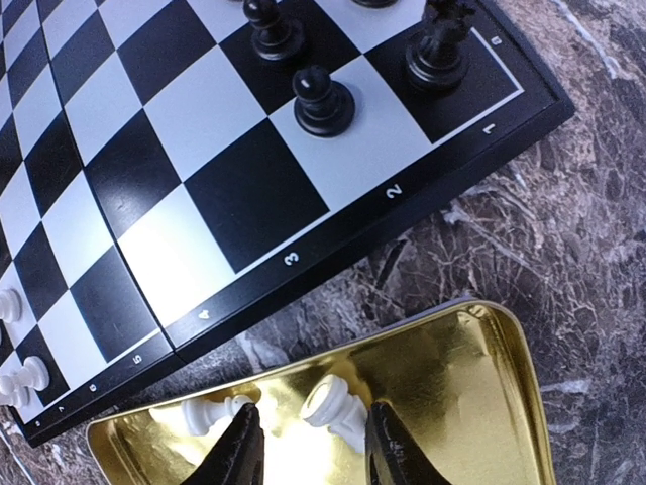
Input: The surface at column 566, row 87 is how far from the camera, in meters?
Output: 0.088 meters
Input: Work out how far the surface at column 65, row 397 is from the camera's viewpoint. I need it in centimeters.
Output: 11.2 centimeters
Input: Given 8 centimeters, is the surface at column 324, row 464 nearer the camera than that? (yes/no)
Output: no
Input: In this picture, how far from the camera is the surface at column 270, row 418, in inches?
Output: 4.3 inches
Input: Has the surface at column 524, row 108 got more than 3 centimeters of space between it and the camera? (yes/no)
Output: yes
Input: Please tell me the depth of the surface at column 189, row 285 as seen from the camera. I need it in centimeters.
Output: 9.7 centimeters
